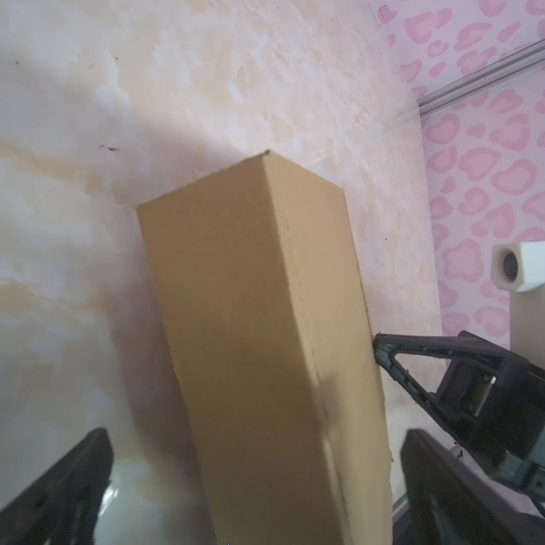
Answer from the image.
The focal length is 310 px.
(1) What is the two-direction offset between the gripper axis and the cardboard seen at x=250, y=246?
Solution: Left: 0.002 meters, then up: 0.054 meters.
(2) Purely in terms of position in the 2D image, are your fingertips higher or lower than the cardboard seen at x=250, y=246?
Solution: Lower.
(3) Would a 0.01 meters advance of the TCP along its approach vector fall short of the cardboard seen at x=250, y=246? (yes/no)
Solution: Yes.
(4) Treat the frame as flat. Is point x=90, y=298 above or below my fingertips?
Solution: Above.
